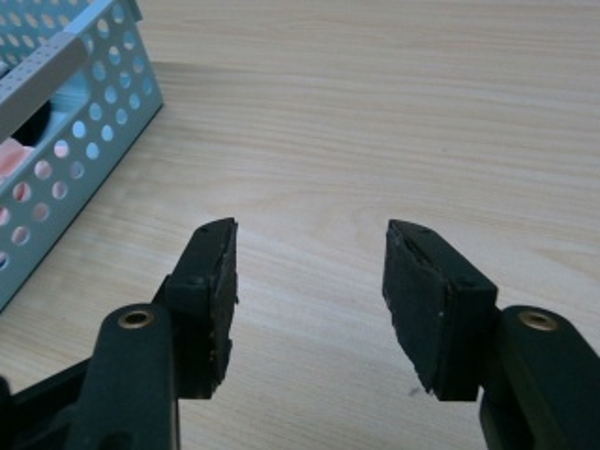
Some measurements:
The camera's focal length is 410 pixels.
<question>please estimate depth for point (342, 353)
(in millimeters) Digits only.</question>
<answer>166</answer>
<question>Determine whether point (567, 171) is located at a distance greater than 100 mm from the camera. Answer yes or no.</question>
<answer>yes</answer>
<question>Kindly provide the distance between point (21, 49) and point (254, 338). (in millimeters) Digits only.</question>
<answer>277</answer>
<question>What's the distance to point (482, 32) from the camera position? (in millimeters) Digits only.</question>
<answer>293</answer>
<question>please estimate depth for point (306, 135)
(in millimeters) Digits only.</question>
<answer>245</answer>
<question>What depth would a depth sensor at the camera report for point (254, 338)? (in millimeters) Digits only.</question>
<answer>173</answer>
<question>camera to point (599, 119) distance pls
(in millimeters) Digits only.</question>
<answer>232</answer>
